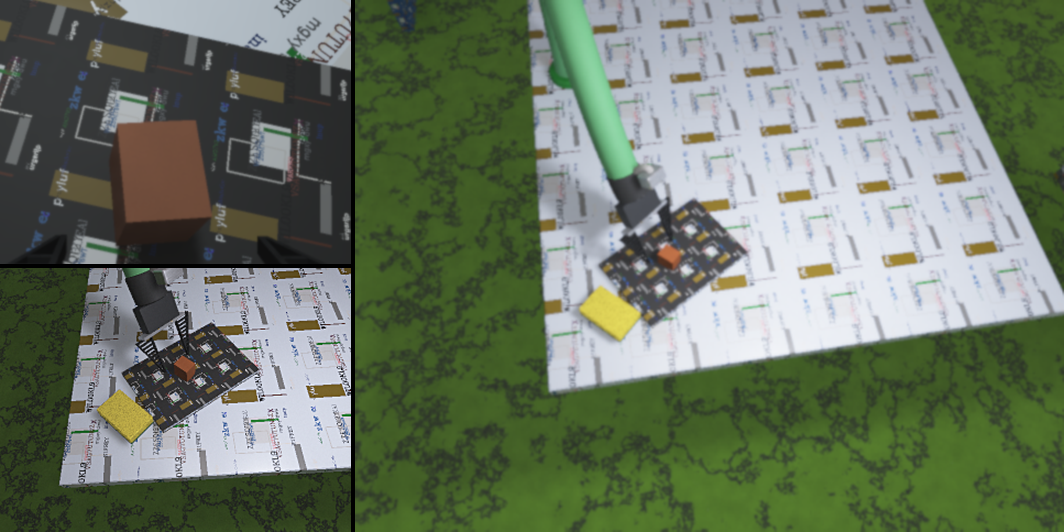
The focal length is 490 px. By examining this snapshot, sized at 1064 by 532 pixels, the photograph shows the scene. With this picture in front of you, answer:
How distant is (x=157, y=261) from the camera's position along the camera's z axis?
0.621ft

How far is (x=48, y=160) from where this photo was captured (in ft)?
0.643

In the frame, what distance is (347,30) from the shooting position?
271 millimetres

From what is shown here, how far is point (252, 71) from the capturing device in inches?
9.18

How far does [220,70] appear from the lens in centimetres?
23.0

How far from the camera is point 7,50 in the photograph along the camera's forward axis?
0.697 ft

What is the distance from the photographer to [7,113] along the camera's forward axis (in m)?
0.200
